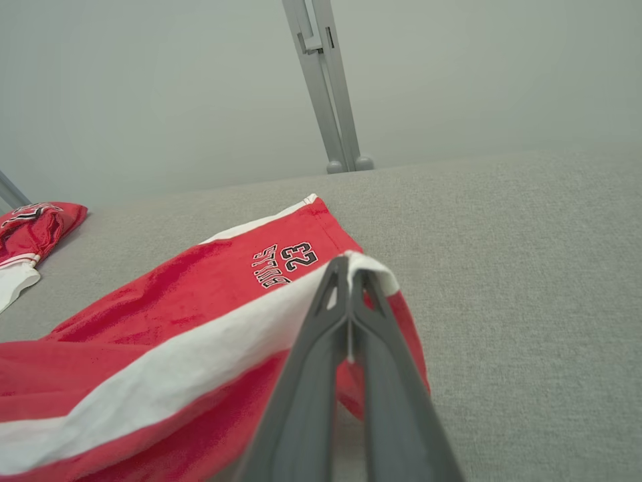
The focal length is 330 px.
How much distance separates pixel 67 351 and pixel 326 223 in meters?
0.244

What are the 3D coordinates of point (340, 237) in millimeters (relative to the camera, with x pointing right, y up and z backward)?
(21, 4, -339)

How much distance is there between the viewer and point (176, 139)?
2.623 feet

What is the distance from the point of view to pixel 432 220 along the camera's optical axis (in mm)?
333

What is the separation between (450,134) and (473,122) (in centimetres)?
4.9

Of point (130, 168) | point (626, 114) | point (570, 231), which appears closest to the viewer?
point (570, 231)

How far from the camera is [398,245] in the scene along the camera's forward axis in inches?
12.55

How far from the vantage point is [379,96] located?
0.650 m

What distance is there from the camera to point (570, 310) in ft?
0.752

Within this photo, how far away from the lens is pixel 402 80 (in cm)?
62.1

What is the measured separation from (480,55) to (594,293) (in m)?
0.502

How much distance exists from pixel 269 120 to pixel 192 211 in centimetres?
33.6

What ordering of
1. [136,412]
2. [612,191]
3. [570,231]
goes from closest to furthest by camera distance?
[136,412]
[570,231]
[612,191]

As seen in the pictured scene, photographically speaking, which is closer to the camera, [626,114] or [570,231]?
[570,231]

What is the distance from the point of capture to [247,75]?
0.669m

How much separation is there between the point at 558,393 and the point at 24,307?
1.866 ft

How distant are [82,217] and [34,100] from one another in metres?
0.456

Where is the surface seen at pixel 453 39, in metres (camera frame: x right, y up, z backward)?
(0.231, 0.352, -0.557)

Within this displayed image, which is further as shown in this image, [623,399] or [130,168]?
[130,168]

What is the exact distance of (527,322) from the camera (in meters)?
0.231

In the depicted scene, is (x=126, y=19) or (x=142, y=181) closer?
(x=126, y=19)

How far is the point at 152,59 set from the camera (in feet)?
2.217

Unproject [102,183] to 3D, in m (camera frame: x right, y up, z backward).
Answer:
(-0.614, 0.161, -0.944)
